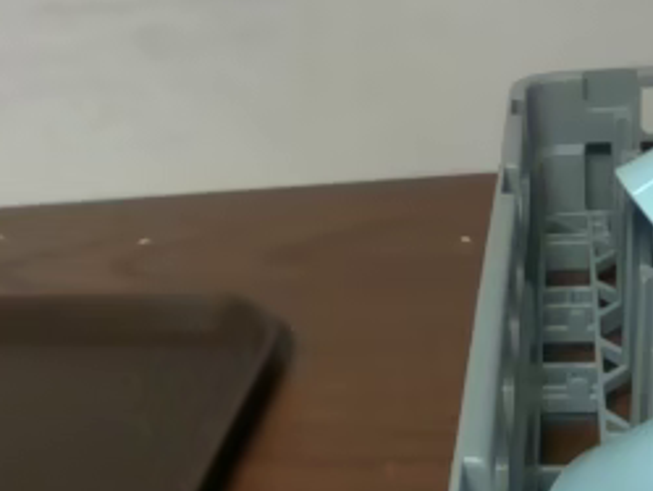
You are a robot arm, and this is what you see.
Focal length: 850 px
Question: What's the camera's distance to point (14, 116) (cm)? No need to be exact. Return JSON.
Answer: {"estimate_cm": 65}

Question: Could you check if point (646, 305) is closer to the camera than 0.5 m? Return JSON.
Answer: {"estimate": true}

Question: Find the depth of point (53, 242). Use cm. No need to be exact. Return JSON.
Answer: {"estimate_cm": 62}

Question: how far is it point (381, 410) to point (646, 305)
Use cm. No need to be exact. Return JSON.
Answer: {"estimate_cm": 15}

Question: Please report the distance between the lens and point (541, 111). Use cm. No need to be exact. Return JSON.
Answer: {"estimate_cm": 47}

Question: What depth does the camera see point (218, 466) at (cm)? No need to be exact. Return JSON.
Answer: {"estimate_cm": 38}

